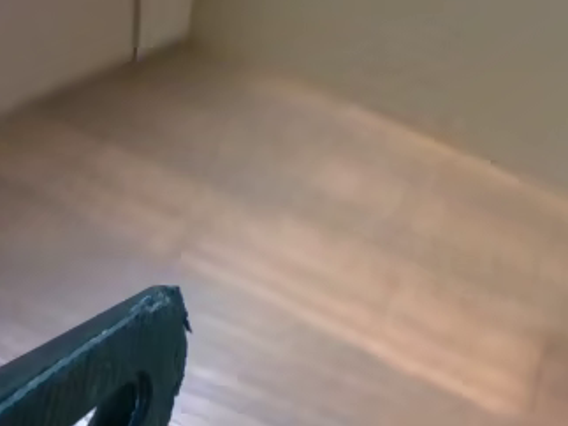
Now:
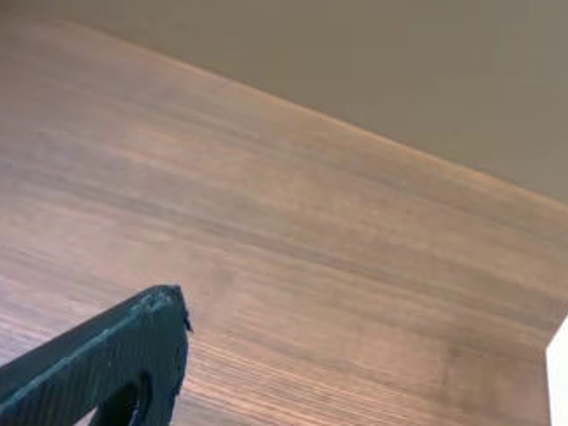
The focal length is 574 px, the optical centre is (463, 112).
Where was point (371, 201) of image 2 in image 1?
[491, 228]
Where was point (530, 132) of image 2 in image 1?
out of view
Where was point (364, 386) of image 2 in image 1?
[483, 367]
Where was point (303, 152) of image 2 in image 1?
[441, 186]
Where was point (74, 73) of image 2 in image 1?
[284, 123]
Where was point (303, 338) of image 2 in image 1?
[443, 330]
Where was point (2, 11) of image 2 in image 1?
[235, 73]
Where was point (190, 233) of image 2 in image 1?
[368, 250]
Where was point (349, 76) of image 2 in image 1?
[476, 124]
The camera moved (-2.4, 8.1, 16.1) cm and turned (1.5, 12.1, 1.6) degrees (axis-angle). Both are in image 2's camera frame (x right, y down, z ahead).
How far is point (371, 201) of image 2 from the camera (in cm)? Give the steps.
In image 1: (491, 228)
Lens distortion: small
Without the rotation = (491, 228) rotated by (-1.5, -12.1, -1.6) degrees = (372, 246)
Disparity in y = 246 - 201 = 45 px
Pixels from centre = 246 - 112 = 134 px
Depth = (focal length · move down - pixels from centre · move ahead) / disparity = (574 · 8.1 - 134 · 16.1) / 45 = (4649.4 - 2157.4) / 45 = 2492 / 45 = 55.4 cm
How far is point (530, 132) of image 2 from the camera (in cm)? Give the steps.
In image 1: out of view, so can't triangulate
Depth ≈ 66.7 cm
